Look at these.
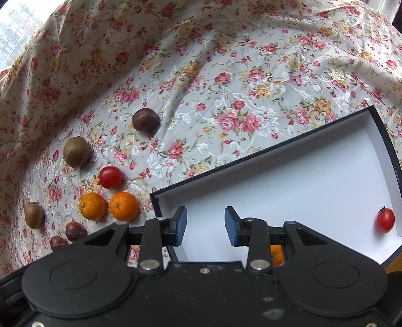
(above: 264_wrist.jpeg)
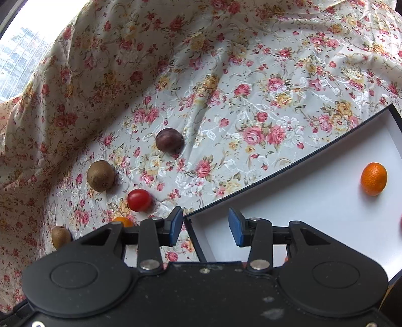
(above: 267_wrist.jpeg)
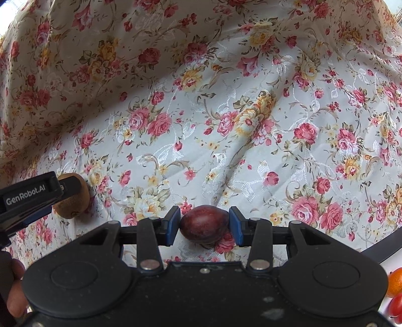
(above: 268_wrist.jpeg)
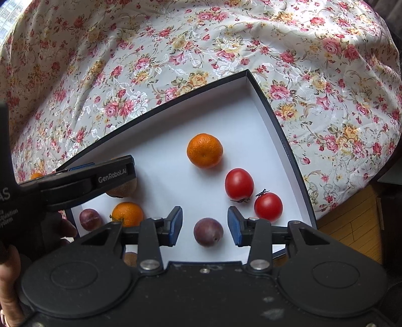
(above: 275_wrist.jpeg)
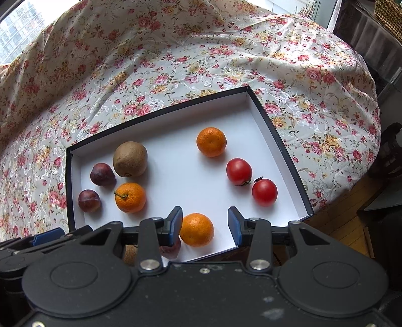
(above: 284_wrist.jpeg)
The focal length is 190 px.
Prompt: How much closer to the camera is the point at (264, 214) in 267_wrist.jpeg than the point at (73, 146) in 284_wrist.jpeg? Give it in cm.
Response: 4.1

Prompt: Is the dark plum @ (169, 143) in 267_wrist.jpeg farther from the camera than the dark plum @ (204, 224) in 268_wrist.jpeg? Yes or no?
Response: Yes

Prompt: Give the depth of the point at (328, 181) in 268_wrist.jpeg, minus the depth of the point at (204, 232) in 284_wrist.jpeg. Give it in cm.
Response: -4.3

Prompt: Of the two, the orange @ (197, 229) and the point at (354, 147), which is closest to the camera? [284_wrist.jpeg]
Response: orange @ (197, 229)

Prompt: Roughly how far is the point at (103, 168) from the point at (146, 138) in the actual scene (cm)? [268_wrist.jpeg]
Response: 6.4

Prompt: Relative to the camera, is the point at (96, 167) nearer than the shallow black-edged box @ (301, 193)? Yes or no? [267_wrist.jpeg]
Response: No

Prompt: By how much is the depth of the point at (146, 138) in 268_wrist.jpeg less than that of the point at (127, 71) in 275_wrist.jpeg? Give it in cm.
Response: 8.1

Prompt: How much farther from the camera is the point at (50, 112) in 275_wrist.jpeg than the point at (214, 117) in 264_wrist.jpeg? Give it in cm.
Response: 5.0

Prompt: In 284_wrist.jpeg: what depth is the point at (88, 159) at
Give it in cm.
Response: 28.8

